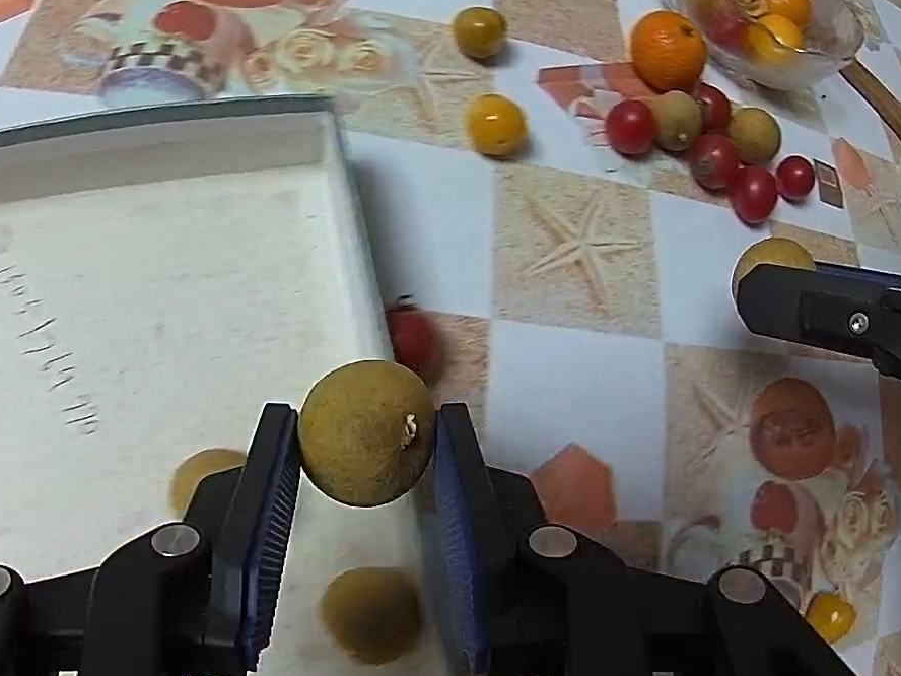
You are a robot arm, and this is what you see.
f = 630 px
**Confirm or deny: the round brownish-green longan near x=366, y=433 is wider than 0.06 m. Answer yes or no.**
No

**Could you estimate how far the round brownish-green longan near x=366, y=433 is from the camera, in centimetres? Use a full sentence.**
The round brownish-green longan near x=366, y=433 has a depth from the camera of 10.6 cm.

